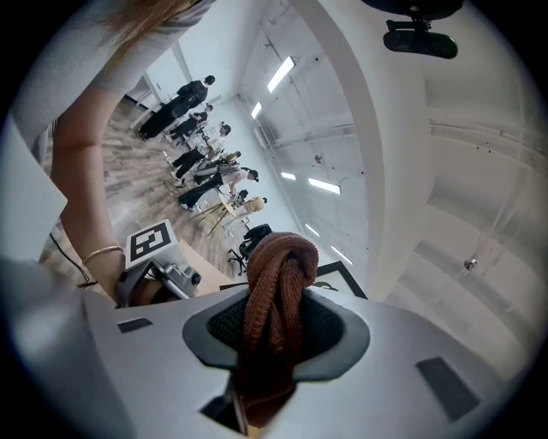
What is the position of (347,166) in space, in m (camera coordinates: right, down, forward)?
(2.069, -1.615, 3.382)

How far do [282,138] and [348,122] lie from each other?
3859mm

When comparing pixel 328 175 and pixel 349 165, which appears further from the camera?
pixel 328 175

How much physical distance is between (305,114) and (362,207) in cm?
349.0

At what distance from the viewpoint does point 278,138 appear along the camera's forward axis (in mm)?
5775

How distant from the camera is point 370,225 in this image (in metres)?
1.438

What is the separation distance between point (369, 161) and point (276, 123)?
5.704m

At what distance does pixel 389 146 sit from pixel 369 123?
0.262 meters

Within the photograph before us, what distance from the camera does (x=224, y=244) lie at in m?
3.623

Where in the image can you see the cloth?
[274,296]

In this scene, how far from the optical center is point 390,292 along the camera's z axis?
12.323ft

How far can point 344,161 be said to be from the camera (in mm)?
3334

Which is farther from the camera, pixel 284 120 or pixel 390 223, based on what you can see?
pixel 284 120

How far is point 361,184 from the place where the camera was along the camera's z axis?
3.281 metres

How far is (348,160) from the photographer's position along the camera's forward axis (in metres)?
3.202

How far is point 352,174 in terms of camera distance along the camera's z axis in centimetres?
338.2

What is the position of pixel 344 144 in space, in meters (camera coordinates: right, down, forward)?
(1.810, -2.059, 2.939)

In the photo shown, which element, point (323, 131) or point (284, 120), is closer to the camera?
point (323, 131)
